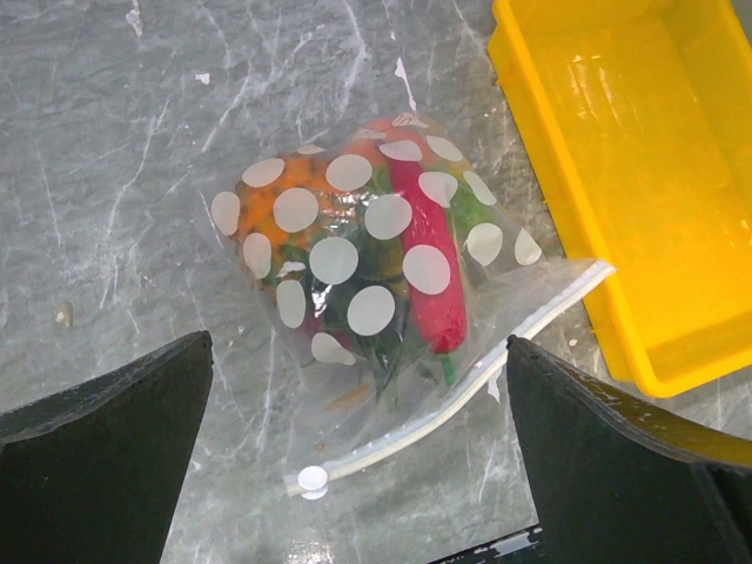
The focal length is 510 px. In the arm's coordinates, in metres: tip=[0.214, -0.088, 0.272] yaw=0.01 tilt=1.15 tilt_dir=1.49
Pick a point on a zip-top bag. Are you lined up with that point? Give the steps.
Zip-top bag: pixel (363, 270)
Where the gripper would land, going straight down: (300, 388)
Error right in the image: about 0.025 m
Error up in the image: about 0.061 m
Image right, in the arm's axes = (cos(yaw), sin(yaw)) = (cos(0.01), sin(0.01)) = (1.000, 0.010)
Image up, in the arm's axes = (-sin(yaw), cos(yaw)) = (-0.010, 1.000)
Move = error right * image right + error up * image up = 0.025 * (1.000, 0.010) + 0.061 * (-0.010, 1.000) = (0.024, 0.061) m
Target = tip + move = (0.214, -0.088) + (0.024, 0.061) = (0.238, -0.027) m
Distance to move = sqrt(0.024^2 + 0.061^2) = 0.066 m
Lined up (within 0.02 m)? 0.066 >= 0.02, so no
